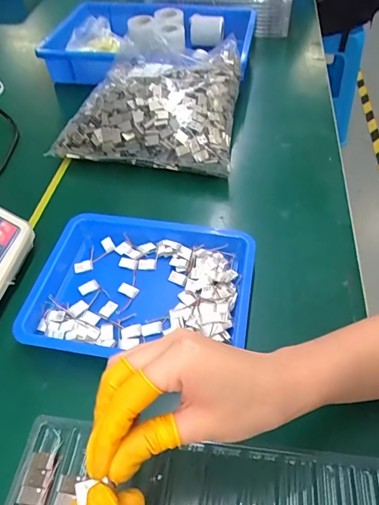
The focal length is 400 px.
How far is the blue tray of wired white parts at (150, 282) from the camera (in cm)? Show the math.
Edge pixels: (36, 279), (250, 302)
Real size ≈ 22.4 cm
Size in the image = √((250 - 36)² + (302 - 279)²) = 215 px
Distance = focal length · real size / size in the image = 400 · 22.4 / 215 = 41.7 cm
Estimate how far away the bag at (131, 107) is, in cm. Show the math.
Edge pixels: (46, 153), (230, 153)
Real size ≈ 27.2 cm
Size in the image = 230 - 46 = 184 px
Distance = focal length · real size / size in the image = 400 · 27.2 / 184 = 59.1 cm
